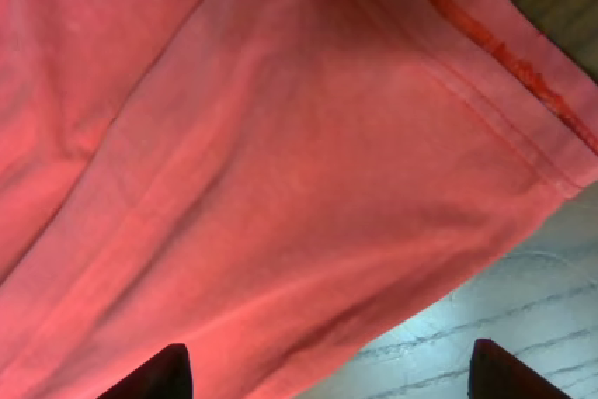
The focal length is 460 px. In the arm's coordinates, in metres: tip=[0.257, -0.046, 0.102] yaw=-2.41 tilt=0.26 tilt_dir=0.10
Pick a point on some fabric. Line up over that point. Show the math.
Fabric: at (221, 152)
Going straight down, the gripper lands at: (383, 221)
Error right in the picture ≈ -0.077 m
Error up in the picture ≈ 0.028 m
Picture right, in the arm's axes = (cos(yaw), sin(yaw)) = (cos(-2.41), sin(-2.41)) = (-0.744, -0.668)
Picture up, in the arm's axes = (-sin(yaw), cos(yaw)) = (0.668, -0.744)
Move = error right · picture right + error up · picture up = -0.077 · (-0.744, -0.668) + 0.028 · (0.668, -0.744) = (0.076, 0.031) m
Goal = tip + move = (0.257, -0.046) + (0.076, 0.031) = (0.333, -0.015) m
Distance to move = √(0.076² + 0.031²) = 0.082 m
Lined up already (within 0.02 m)? 0.082 ≥ 0.02, so no
